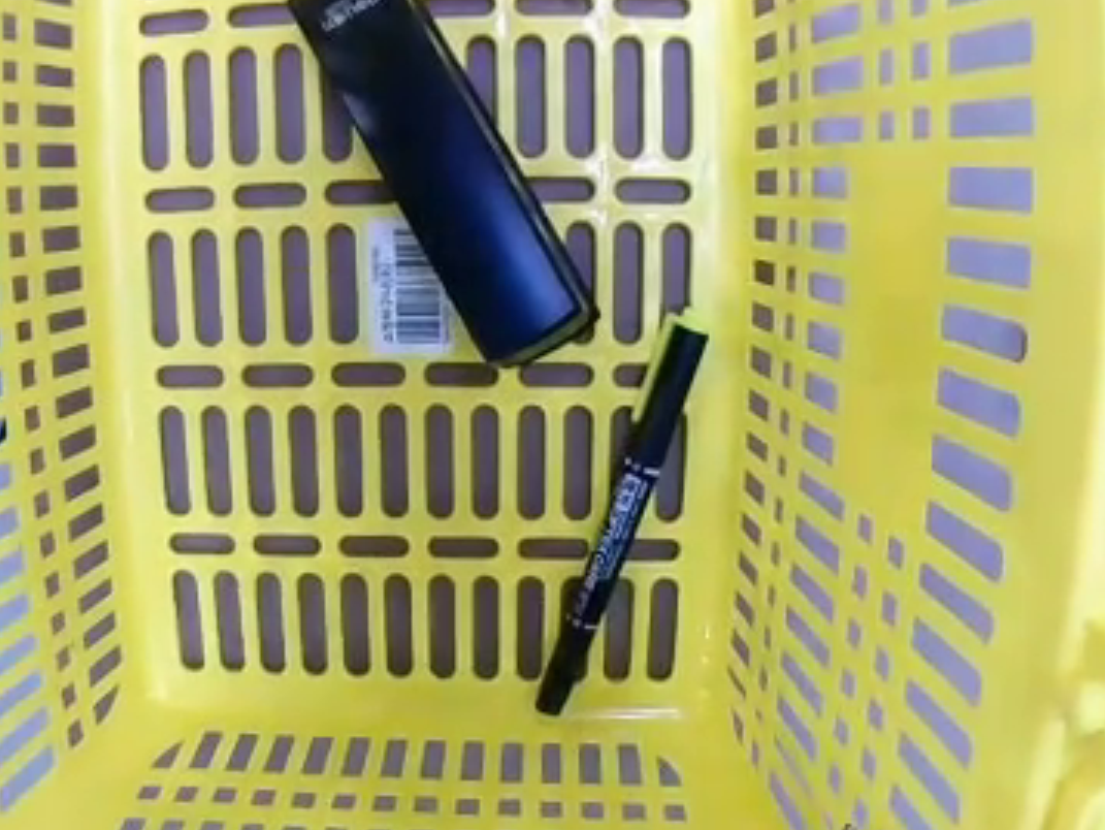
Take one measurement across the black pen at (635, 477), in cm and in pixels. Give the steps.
Physical size ~ 12.7 cm
Endpoints: (555, 713), (690, 318)
Apparent size = sqrt((690 - 555)**2 + (713 - 318)**2) = 417 px
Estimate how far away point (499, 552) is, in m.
0.340
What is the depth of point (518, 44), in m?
0.293
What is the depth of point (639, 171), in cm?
30.0
